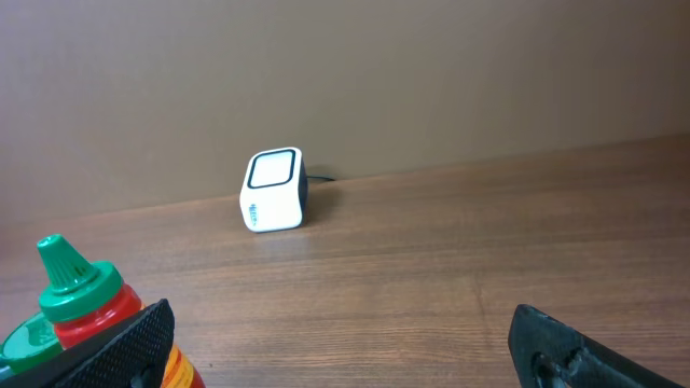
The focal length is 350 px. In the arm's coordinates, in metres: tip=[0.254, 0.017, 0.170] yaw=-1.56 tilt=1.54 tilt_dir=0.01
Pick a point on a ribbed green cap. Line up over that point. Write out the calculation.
Ribbed green cap: pixel (84, 286)
Spot straight below the gripper: below the picture
Gap right in the picture ≈ -0.148 m
Gap up in the picture ≈ 0.076 m
Picture right, in the arm's axes = (cos(yaw), sin(yaw)) = (cos(-1.56), sin(-1.56)) = (0.011, -1.000)
Picture up, in the arm's axes = (-sin(yaw), cos(yaw)) = (1.000, 0.011)
Move = gap right × picture right + gap up × picture up = -0.148 × (0.011, -1.000) + 0.076 × (1.000, 0.011) = (0.074, 0.149) m
New position = tip + move = (0.254, 0.017) + (0.074, 0.149) = (0.328, 0.166) m
Distance to move = √(0.074² + 0.149²) = 0.166 m
Lined up before the move (within 0.02 m)? 0.166 ≥ 0.02, so no
